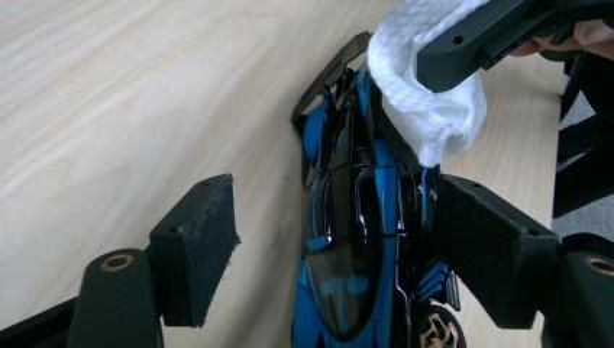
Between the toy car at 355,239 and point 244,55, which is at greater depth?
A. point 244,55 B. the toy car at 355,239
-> A
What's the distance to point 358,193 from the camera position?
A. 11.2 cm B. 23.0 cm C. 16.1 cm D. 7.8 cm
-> A
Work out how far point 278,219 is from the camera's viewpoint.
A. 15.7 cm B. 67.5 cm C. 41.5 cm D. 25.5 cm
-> A
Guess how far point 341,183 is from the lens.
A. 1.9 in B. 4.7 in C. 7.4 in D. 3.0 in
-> B
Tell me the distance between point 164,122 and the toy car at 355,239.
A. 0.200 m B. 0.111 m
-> B
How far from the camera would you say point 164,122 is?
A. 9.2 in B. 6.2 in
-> B
